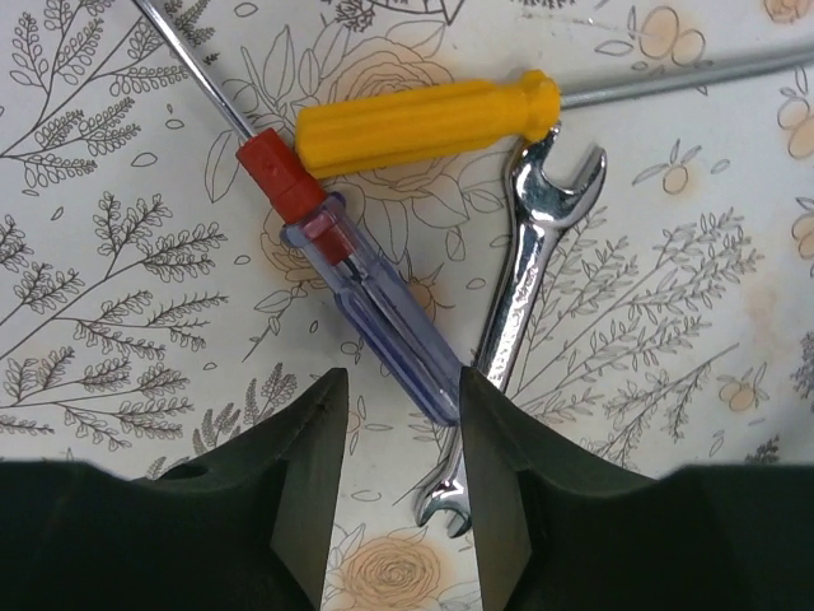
Operator: Please say distance from gripper finger tip until the screwdriver near (372, 293).
Options: 1.5 in | 2.2 in | 1.1 in
Robot: 1.1 in
